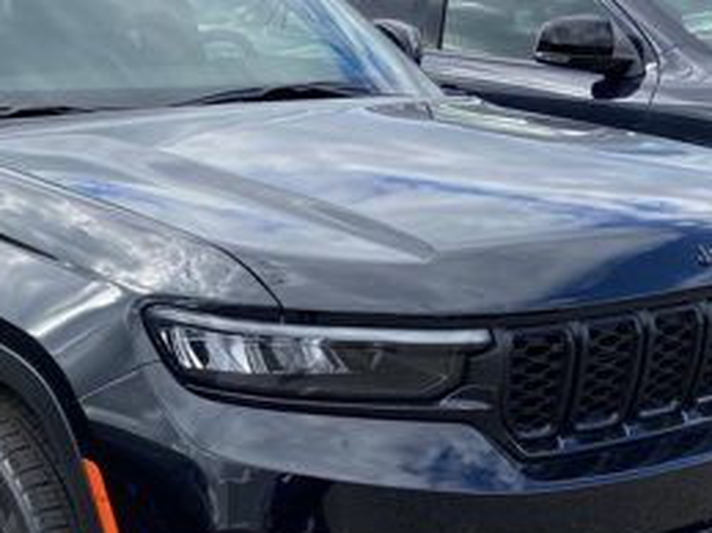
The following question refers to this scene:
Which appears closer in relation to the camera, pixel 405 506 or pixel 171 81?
pixel 405 506

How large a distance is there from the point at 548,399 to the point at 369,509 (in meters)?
0.36

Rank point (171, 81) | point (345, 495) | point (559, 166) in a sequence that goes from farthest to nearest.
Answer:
1. point (171, 81)
2. point (559, 166)
3. point (345, 495)

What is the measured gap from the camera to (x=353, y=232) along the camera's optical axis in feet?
7.76

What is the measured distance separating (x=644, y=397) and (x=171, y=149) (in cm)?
102

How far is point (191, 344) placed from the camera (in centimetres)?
219

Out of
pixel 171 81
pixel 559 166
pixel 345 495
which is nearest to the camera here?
pixel 345 495

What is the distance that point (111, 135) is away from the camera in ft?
9.55

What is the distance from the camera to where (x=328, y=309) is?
7.14ft

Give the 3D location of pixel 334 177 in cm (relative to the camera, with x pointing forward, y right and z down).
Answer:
(267, -4, -16)

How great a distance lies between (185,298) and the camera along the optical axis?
220cm

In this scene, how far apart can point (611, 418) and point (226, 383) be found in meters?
0.64

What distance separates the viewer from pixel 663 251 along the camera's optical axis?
2.47 meters

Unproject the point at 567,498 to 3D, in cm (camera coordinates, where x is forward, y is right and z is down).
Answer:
(226, 32, 36)

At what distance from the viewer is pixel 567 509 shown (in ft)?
7.43

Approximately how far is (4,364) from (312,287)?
585 mm

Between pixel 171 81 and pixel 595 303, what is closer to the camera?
pixel 595 303

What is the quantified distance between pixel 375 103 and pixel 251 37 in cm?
42

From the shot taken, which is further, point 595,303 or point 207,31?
point 207,31

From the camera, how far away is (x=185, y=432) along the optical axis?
2136 millimetres

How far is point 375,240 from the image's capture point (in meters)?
2.33

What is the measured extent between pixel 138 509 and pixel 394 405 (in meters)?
0.42

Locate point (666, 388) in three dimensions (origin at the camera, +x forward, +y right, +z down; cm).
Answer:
(247, 51, 21)
